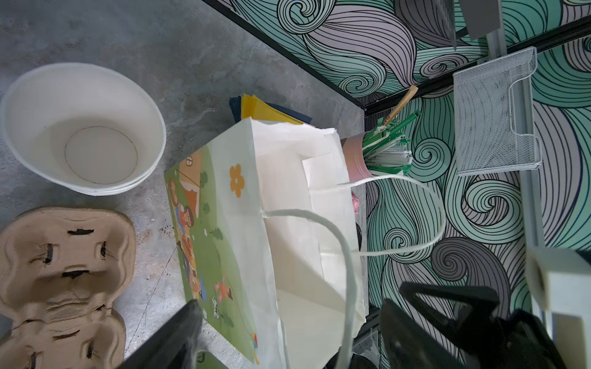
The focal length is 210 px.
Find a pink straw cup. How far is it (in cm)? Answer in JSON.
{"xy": [355, 156], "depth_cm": 48.6}
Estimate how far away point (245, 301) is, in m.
0.190
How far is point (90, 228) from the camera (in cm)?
25.2
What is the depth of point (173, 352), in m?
0.070
